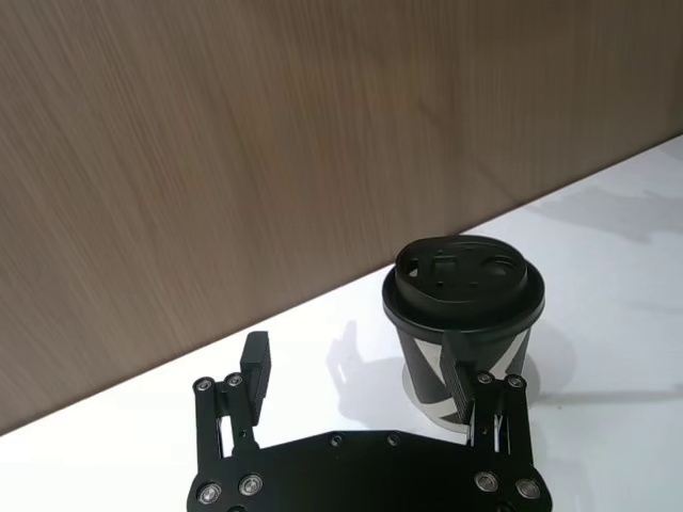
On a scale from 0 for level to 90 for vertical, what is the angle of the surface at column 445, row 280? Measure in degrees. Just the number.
5
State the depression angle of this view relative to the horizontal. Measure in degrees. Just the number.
29
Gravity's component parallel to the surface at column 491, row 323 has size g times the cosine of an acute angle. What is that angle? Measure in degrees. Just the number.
54
